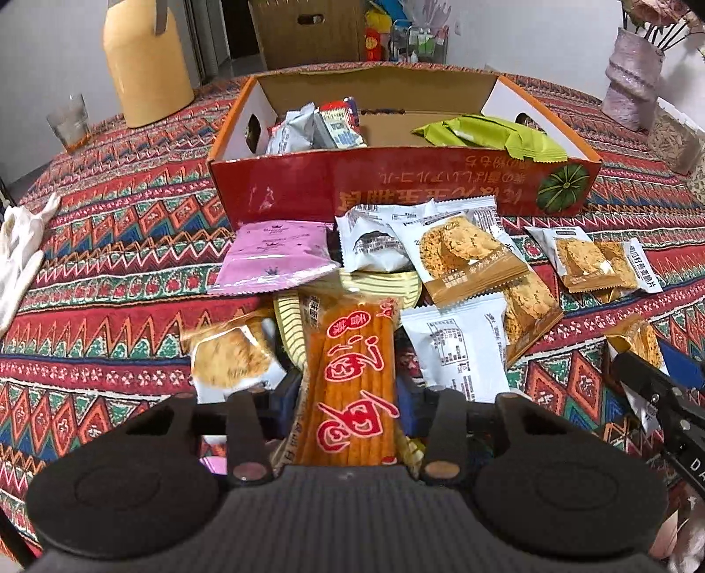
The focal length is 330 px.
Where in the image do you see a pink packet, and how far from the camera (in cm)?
(278, 260), 18.9 cm

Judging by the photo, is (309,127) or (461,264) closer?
(461,264)

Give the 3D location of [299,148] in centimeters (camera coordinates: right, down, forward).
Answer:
(-3.7, -11.5, 23.9)

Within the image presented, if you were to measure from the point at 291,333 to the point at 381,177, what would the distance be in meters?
0.127

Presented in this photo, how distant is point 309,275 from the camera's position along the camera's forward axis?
0.592 feet

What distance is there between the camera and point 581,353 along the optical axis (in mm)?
182

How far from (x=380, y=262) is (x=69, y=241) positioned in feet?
1.122

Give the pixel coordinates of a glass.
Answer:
(68, 121)

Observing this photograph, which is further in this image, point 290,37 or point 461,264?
point 290,37

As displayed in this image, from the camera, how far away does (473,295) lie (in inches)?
6.84

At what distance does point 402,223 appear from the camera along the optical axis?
0.707ft

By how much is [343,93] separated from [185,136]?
8.76 inches

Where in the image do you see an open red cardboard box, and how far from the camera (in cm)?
(397, 194), 23.3 cm

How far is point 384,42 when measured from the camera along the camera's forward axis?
1691 millimetres

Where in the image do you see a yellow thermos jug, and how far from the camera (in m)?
[146, 66], 0.363 m

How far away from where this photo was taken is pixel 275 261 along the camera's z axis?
0.189 meters

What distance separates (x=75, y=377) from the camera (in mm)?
177

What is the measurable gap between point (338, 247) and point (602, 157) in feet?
1.481

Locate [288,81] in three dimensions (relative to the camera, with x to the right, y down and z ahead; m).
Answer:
(-0.073, -0.262, 0.341)

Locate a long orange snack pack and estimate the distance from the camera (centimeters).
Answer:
(353, 366), 13.9 centimeters

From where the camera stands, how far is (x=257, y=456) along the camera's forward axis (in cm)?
6.5

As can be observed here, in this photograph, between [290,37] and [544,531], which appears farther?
[290,37]
